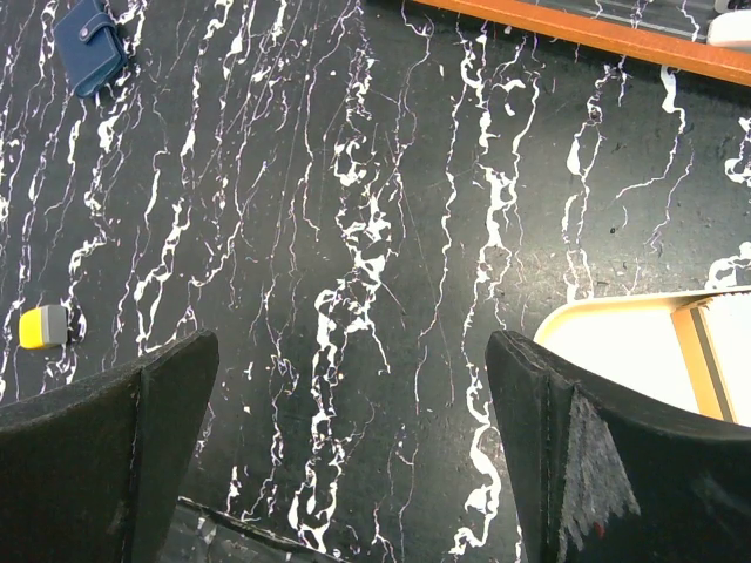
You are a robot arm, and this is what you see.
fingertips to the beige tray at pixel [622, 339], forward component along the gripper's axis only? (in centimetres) ~8.5cm.
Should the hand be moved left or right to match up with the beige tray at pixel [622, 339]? Right.
